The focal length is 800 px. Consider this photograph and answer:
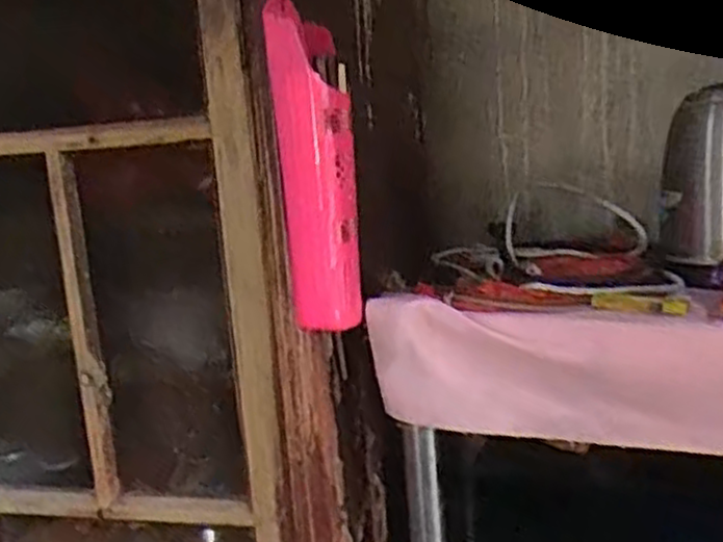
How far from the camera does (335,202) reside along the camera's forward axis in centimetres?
73.2

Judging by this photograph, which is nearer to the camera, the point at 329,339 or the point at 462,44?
the point at 329,339

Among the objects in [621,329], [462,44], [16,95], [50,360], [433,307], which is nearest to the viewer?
[621,329]

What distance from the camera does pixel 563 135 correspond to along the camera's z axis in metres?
1.125

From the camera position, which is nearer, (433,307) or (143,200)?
(433,307)

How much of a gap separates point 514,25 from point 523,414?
1.967ft

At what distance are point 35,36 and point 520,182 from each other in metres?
0.663

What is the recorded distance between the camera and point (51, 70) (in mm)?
957

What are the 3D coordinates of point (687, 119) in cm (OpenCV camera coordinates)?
(34.1, -15.9, 83.7)

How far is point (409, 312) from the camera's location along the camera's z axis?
766 millimetres

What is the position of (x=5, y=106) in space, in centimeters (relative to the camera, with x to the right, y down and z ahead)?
(-42.3, -19.5, 95.4)

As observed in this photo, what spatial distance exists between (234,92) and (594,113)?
1.872 ft

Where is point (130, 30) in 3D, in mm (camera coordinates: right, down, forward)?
(-293, -305, 1019)

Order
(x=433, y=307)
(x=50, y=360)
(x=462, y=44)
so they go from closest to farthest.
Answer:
1. (x=433, y=307)
2. (x=462, y=44)
3. (x=50, y=360)

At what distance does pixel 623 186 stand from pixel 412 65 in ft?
1.114

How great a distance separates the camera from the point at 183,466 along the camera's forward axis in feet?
3.798

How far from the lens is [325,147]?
28.21 inches

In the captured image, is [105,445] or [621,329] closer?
[621,329]

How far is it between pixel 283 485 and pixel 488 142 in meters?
0.585

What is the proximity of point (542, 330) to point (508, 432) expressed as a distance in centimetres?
9.7

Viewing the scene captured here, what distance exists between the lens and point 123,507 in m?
0.881

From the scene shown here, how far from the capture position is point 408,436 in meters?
0.791

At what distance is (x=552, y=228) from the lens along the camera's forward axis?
1.115 m
